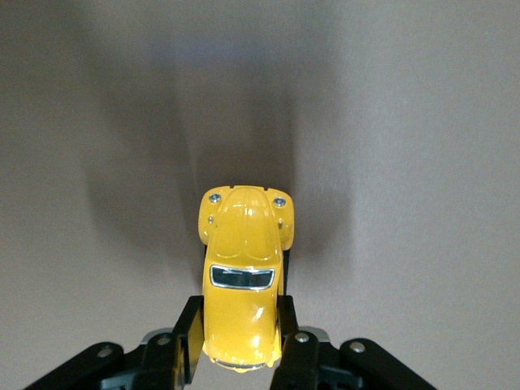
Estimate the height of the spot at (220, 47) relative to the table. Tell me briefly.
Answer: Its height is 0.0 cm.
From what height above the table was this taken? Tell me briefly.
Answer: It's 15.6 cm up.
